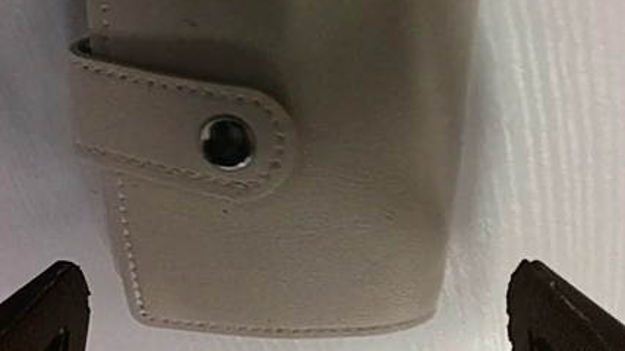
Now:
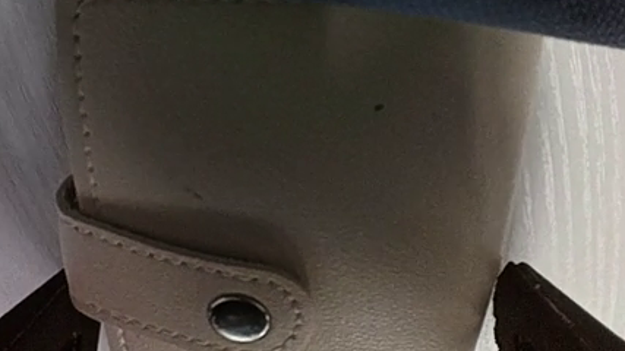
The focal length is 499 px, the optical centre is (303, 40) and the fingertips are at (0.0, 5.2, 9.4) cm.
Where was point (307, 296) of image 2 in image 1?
[289, 118]
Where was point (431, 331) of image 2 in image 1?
[405, 177]
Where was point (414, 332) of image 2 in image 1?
[390, 176]
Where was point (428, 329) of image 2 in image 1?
[403, 175]
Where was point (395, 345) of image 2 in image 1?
[373, 190]
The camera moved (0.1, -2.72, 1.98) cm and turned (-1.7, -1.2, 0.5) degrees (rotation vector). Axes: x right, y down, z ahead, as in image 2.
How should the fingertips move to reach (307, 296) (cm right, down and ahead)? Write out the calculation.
In image 1: (289, 118)
Lens distortion: too large to triangulate
Depth by eye ≈ 7.0 cm
Right of the camera ≈ 0.1 cm
Down from the camera ≈ 4.0 cm
From the fingertips = (right, down, depth) - fingertips = (0.1, 4.0, 7.0) - (0.0, 5.2, 9.4) = (0.1, -1.2, -2.4) cm
Would the fingertips close on that exact spot? no
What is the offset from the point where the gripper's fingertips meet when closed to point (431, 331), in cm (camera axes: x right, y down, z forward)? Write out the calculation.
In image 1: (405, 177)
Lens distortion: too large to triangulate
Depth by eye ≈ 7.4 cm
Right of the camera ≈ 2.2 cm
Down from the camera ≈ 5.0 cm
From the fingertips = (right, down, depth) - fingertips = (2.2, 5.0, 7.4) - (0.0, 5.2, 9.4) = (2.2, -0.2, -2.0) cm
Would the fingertips close on that exact spot? maybe
